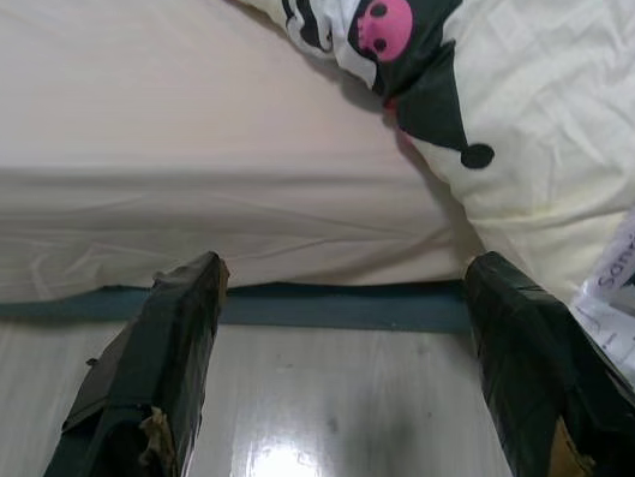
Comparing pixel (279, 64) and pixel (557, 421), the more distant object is pixel (279, 64).
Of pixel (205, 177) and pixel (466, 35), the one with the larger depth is pixel (205, 177).
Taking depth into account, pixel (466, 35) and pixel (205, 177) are 205 mm apart.
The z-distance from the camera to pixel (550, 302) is 83 mm.
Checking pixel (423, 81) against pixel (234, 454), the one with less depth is pixel (423, 81).
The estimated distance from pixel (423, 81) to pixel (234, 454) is 570 mm.
